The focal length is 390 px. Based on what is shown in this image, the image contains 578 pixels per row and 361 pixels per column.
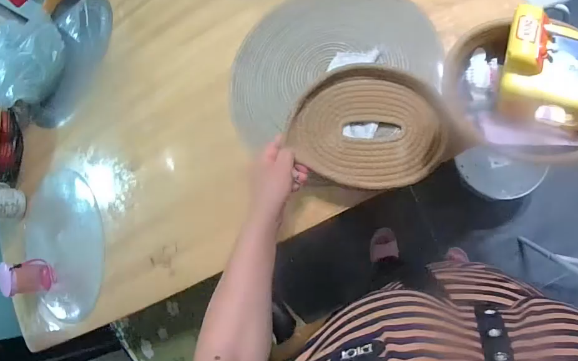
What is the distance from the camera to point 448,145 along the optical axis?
1.633 ft

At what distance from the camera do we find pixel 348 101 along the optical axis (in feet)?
1.764

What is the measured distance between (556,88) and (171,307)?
0.966m

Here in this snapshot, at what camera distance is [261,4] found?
65.1 centimetres

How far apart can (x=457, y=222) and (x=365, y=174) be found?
0.783m

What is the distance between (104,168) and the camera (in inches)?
29.09

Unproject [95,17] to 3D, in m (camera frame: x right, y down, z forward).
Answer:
(-0.515, -0.401, 0.825)

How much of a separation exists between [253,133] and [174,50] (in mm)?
264

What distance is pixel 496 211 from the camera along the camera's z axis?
1.127 meters

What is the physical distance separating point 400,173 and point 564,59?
266 mm

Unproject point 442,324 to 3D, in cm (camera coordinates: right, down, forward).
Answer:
(10.8, 10.6, 25.2)

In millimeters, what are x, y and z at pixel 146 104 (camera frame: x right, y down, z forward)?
(-285, -145, 713)

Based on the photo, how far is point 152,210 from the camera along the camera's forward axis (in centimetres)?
67.3

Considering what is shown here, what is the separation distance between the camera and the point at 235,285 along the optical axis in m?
0.403

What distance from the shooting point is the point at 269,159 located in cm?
49.7

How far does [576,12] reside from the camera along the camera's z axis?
1.080 m
